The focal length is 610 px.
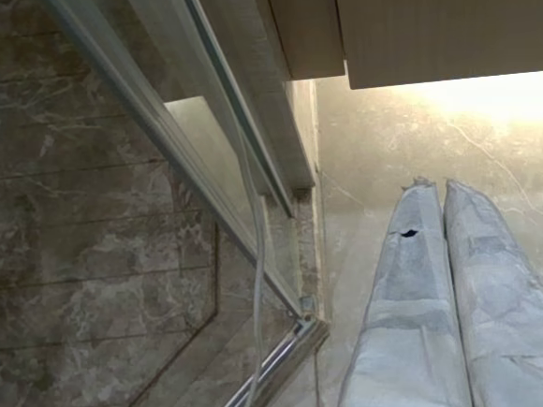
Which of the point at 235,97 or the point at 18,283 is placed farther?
the point at 18,283

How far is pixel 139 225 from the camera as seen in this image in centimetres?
83.2

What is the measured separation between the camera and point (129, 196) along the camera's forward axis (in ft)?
2.802

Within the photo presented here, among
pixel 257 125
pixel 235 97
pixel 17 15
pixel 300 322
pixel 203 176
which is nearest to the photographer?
pixel 203 176

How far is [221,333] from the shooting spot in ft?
2.450

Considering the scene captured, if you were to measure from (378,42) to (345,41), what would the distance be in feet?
0.109

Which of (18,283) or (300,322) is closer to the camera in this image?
(300,322)

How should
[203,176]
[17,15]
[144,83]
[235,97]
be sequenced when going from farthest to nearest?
[17,15] > [235,97] > [203,176] > [144,83]

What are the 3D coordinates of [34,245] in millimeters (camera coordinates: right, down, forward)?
(-304, 57, 846)

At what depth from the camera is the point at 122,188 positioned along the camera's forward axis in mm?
860

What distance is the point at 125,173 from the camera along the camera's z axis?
0.869 metres

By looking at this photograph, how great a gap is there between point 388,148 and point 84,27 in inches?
24.63

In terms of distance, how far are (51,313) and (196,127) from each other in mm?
527

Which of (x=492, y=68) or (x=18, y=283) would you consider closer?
(x=492, y=68)

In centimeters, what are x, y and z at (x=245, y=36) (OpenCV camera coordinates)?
(-2.0, -13.5, 51.0)

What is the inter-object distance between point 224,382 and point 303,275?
0.156 m

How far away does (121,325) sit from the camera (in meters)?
0.774

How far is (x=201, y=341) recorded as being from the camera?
74.8 centimetres

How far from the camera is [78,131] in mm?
910

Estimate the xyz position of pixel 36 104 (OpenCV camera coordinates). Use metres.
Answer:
(-0.330, -0.140, 0.940)

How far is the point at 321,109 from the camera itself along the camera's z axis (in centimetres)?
87.7

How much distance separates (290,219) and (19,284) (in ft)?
1.160

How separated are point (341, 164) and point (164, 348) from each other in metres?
0.332
